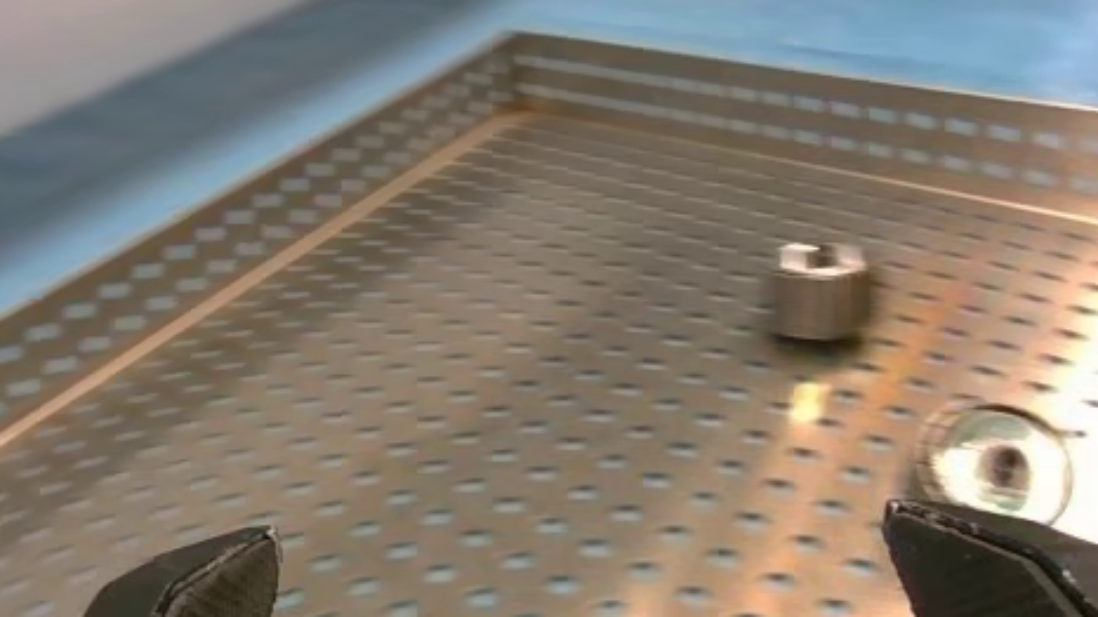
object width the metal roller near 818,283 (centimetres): 3.3
